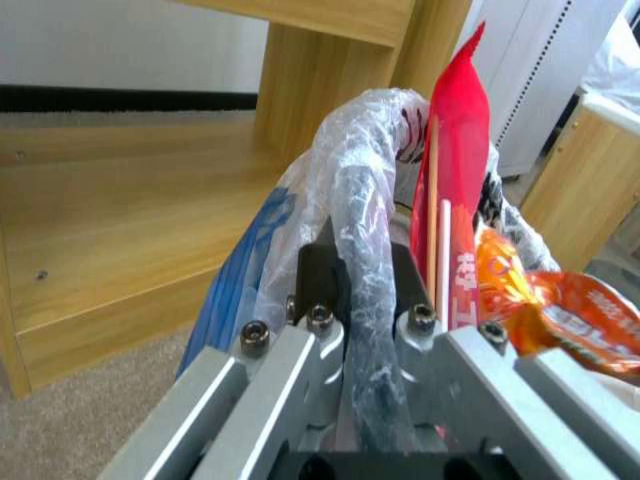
> 150 centimeters — is the point at (294,112) closer than that to the camera? True or false?
True
> Checking: how far is the point at (251,191) from my camera right now in cm? No need to be exact. Use a full sentence.
The point at (251,191) lies at roughly 75 centimeters from the camera.
> Estimate the distance between the camera and the point at (223,161). (in cm) No need to be exact. Use a full sentence.
In camera coordinates, the point at (223,161) has a depth of 80 centimeters.
> What is the distance between the point at (397,31) and the point at (294,112), measured point to point in cm? No need to be exact. Use a full sentence.
The vector from the point at (397,31) to the point at (294,112) has a length of 38 centimeters.
> So which is further, the point at (397,31) or the point at (245,140)? Use a full sentence.
Seen from the camera, of the point at (397,31) and the point at (245,140) the further one is the point at (245,140).
> Depth reading at the point at (379,76) in cm? No need to be exact. Use a full sentence.
The point at (379,76) has a depth from the camera of 63 centimeters.
> Estimate the true distance between the point at (223,161) and the point at (245,140). (in cm) No need to be exact. Use a full sentence.
The distance of the point at (223,161) from the point at (245,140) is about 13 centimeters.
> What distance separates the point at (413,105) from the camera in cm? No need to be exact. Use a full sentence.
The camera depth at the point at (413,105) is 17 centimeters.
